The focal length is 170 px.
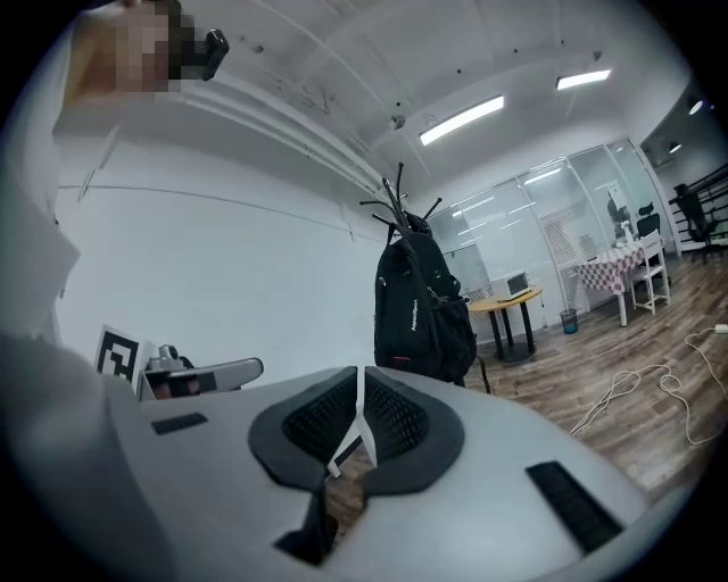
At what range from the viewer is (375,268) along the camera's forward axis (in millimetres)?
2409

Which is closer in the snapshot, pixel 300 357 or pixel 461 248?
pixel 300 357

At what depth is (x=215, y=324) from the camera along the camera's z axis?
81.3 cm

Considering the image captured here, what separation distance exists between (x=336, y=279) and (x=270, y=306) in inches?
29.28

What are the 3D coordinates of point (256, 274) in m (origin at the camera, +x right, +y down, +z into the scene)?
(-0.772, -0.091, 1.107)

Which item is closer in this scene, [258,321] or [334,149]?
[258,321]

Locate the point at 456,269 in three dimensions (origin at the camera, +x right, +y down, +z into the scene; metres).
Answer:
(1.749, -0.328, 3.032)

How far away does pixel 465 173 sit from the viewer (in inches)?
97.39

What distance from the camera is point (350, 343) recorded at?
1.564m

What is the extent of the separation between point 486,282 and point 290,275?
3.094 m

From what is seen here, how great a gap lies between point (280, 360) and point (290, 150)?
242.5 centimetres

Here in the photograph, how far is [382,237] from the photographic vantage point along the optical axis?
2.981 meters

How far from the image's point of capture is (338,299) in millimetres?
1643

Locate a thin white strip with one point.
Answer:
[361,398]

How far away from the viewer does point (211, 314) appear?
2.652 feet

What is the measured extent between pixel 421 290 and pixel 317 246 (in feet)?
4.579

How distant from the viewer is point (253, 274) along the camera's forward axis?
108.5cm

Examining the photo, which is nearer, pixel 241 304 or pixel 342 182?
pixel 241 304
